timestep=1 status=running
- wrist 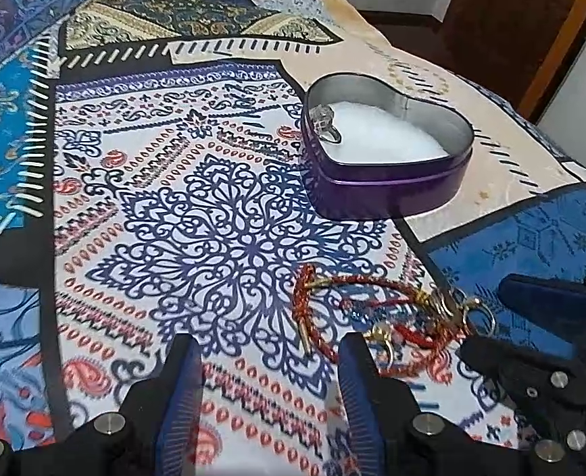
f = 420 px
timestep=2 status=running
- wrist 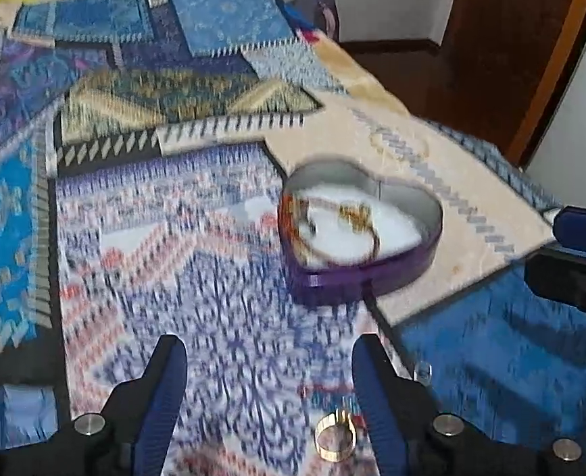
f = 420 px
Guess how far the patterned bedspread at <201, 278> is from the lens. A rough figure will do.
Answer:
About 0.24 meters.
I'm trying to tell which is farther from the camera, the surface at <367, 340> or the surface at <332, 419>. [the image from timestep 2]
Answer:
The surface at <332, 419>.
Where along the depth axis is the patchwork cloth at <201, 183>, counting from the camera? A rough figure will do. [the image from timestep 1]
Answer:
About 0.22 meters.
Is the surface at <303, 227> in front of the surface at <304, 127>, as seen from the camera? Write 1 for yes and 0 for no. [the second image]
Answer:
1
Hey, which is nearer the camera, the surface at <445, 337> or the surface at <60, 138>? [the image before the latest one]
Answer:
The surface at <445, 337>.
